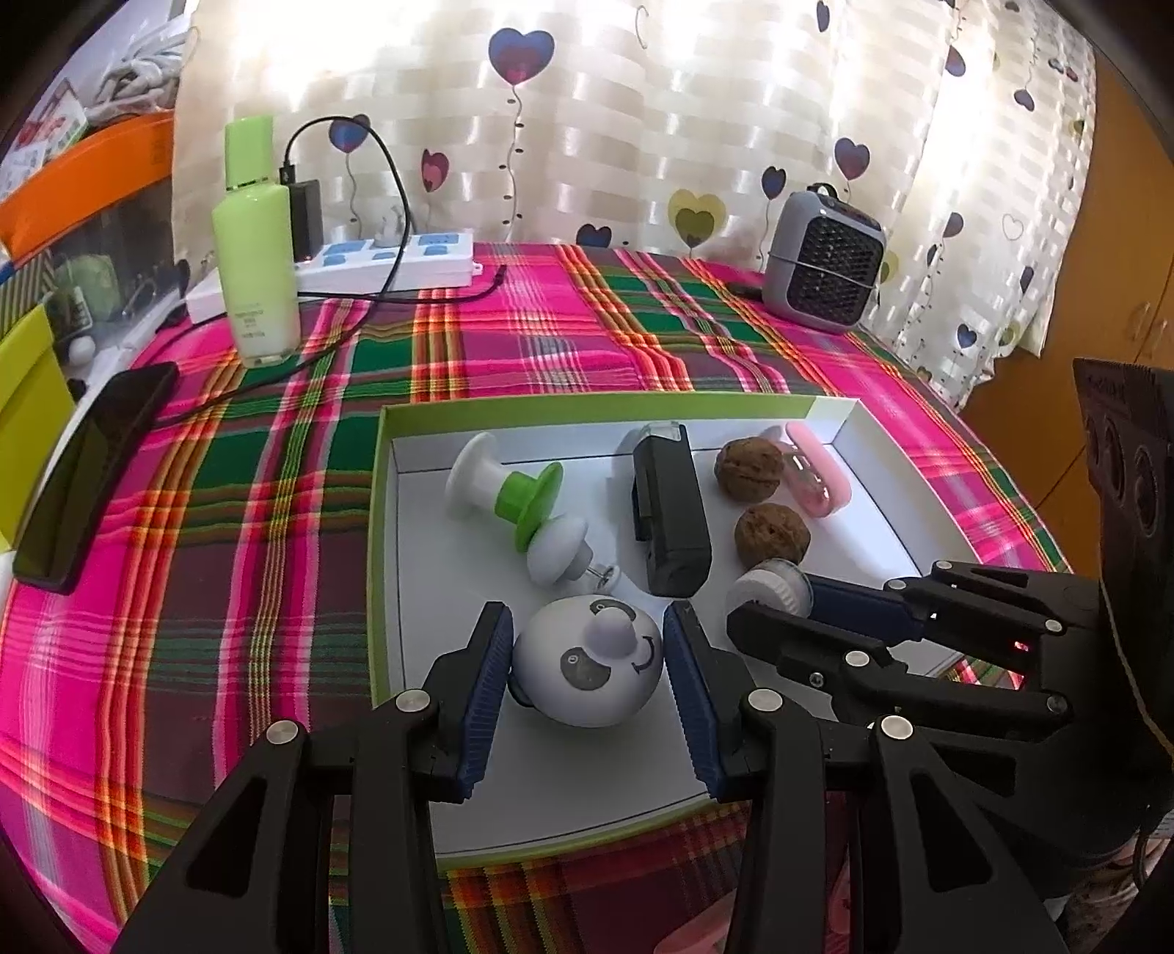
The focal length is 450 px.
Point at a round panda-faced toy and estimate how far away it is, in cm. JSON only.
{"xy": [588, 657], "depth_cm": 10.6}
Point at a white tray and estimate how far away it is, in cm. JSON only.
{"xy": [560, 787], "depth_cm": 10.9}
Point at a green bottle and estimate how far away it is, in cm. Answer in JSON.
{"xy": [250, 220], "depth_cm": 15.1}
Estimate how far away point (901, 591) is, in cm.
12.2
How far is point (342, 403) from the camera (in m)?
0.20
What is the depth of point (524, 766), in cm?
11.2
